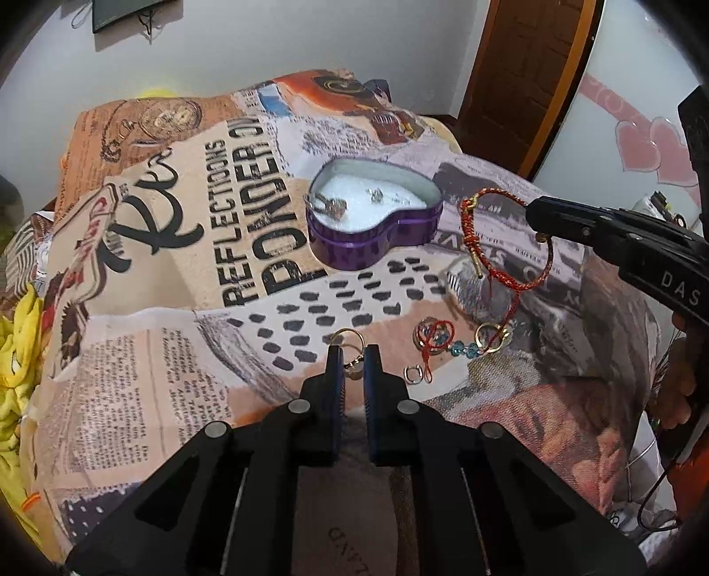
The direct distance between the surface at <468, 96> and the surface at <506, 266> works out to 216.2cm.
The surface at <506, 266> is at a depth of 18.0cm.
The estimated distance from the surface at <478, 317> to the surface at <457, 438> is 10.8cm.
Compared with the surface at <457, 438>, the surface at <468, 96> is farther from the lens by 153.2cm.
Looking at the surface at <432, 137> and the surface at <280, 277>, the one further back is the surface at <432, 137>.
The surface at <511, 155> lies at a distance from the surface at <432, 137> of about 166.8cm.
